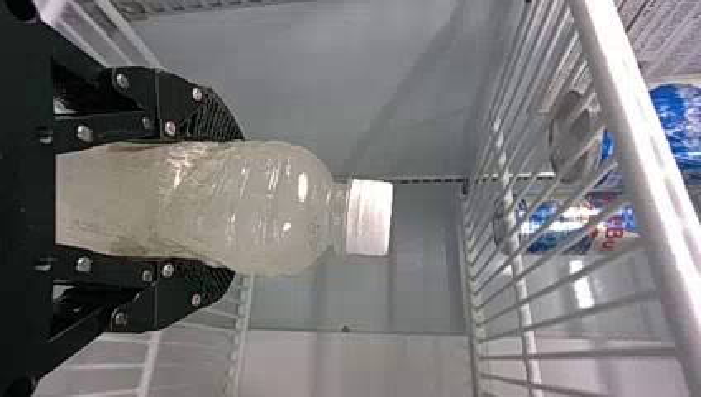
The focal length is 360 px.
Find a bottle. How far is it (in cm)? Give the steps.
Location: (281, 205)
Opposite edges: (221, 264), (227, 144)
Span in the image = √((227 − 221)² + (264 − 144)²) = 120 px
Physical span ≈ 4.6 cm
Depth = focal length × physical span ÷ span in the image = 360 × 4.6 ÷ 120 = 13.8 cm
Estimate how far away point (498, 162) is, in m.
0.30
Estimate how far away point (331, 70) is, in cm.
30.1
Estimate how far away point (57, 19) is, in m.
0.20
